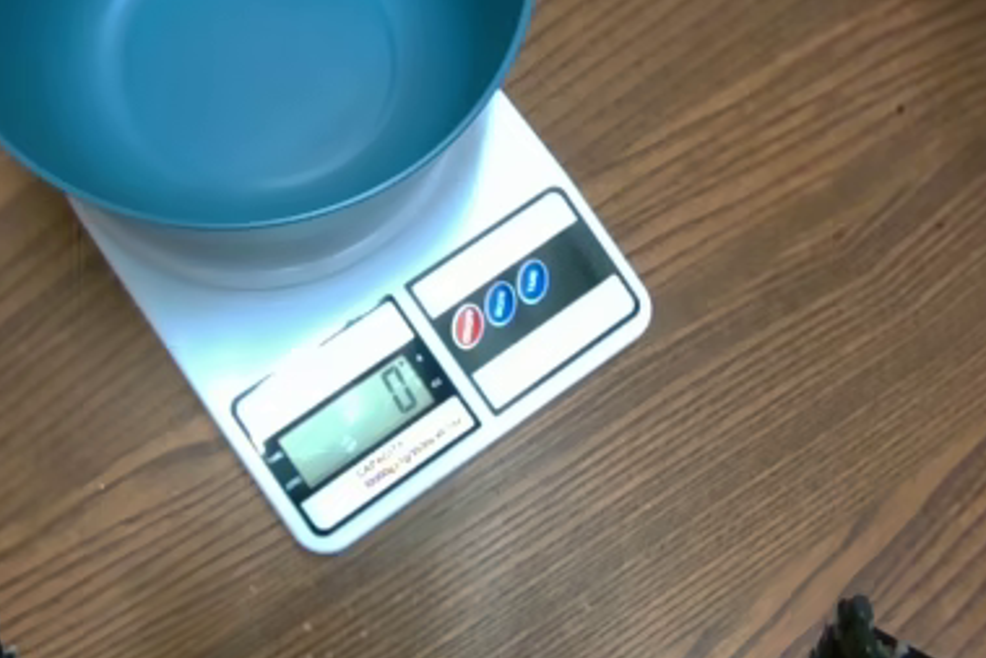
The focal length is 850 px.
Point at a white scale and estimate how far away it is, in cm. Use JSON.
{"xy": [368, 370], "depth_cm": 29.3}
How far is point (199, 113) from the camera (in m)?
0.285
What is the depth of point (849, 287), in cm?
33.0
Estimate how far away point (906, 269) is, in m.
0.332
